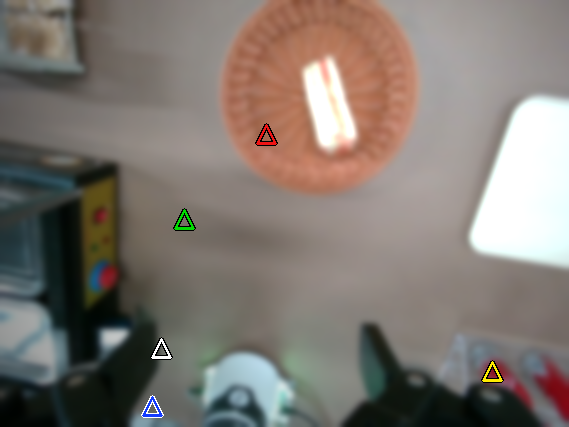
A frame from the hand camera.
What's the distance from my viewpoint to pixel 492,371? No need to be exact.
approx. 25 inches
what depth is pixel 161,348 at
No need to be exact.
approx. 30 inches
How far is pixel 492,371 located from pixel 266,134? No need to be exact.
approx. 23 inches
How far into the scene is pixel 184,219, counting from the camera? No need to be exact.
approx. 26 inches
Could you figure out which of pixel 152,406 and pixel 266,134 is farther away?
pixel 152,406
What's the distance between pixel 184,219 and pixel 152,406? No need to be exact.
approx. 20 inches
